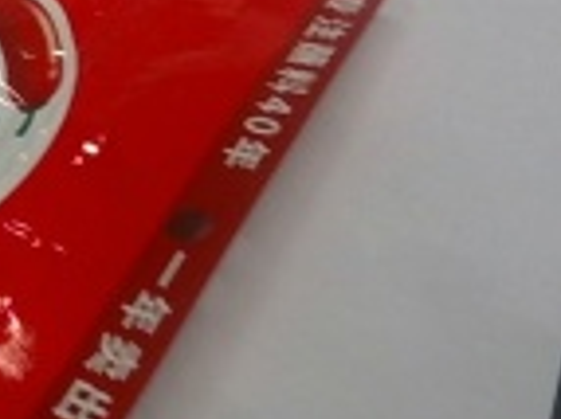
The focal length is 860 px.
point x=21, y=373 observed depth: 12.7 cm
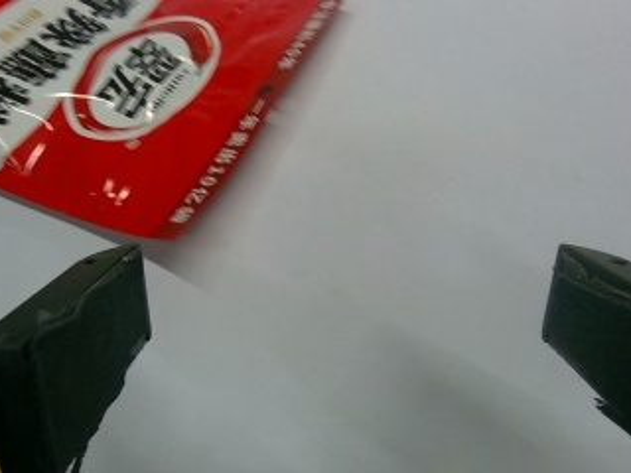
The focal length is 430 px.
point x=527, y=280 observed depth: 14.5 cm
